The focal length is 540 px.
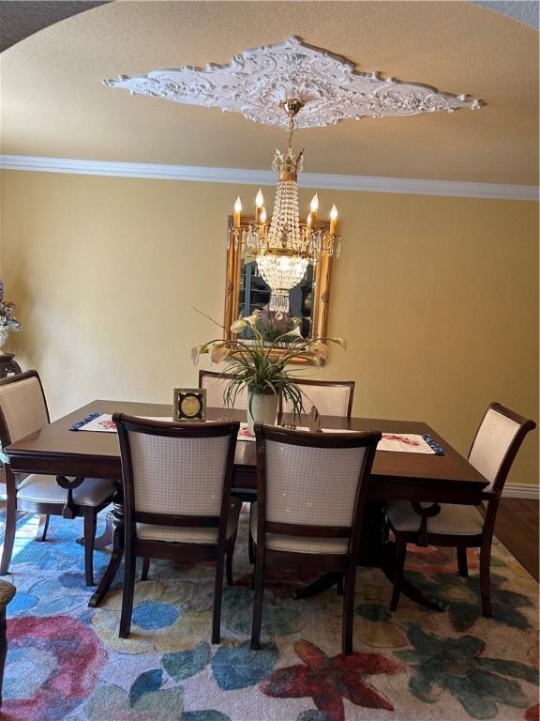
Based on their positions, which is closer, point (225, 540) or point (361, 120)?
point (225, 540)

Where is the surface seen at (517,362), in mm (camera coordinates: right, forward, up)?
(2033, 4410, -19)

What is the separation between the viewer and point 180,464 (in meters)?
2.15

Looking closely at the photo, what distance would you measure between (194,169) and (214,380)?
1.82 metres

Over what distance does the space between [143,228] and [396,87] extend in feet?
8.29

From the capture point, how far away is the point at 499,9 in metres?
1.23

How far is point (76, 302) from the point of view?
447 centimetres

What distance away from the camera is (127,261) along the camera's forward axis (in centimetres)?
442

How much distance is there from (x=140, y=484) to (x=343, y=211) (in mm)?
2946

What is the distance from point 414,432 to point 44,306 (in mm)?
3161

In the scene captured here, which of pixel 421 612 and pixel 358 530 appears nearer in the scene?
pixel 358 530

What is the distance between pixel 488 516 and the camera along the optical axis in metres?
2.56

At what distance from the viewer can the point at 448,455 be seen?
2.68 meters

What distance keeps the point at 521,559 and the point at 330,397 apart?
1.52 meters

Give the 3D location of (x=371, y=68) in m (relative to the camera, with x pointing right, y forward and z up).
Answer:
(0.43, 2.29, 1.25)

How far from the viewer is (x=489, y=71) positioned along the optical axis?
7.39ft

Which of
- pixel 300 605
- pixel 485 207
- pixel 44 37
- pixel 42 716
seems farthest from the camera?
pixel 485 207

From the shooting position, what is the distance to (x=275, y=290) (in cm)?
286

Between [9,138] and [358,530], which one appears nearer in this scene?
[358,530]

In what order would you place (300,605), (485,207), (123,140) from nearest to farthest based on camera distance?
1. (300,605)
2. (123,140)
3. (485,207)

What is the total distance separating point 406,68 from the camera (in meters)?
2.27

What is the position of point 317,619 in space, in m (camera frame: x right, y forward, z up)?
(0.22, 2.47, -1.19)

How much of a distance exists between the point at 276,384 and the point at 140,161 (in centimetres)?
250
